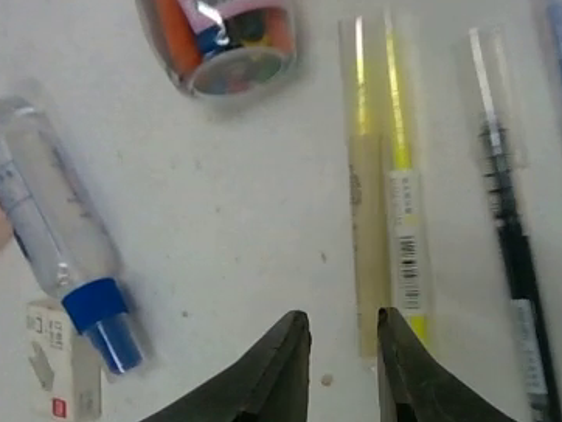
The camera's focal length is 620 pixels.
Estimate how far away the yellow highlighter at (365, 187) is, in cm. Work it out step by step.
True size ≈ 11.7 cm
Opposite edges: (359, 17), (372, 355)
Size in pixels = √((372 − 359)² + (355 − 17)²) = 338 px
Depth = focal length × true size ÷ size in pixels = 620 × 11.7 ÷ 338 = 21.5 cm
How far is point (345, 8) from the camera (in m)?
0.209
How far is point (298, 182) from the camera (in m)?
0.225
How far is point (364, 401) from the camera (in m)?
0.222
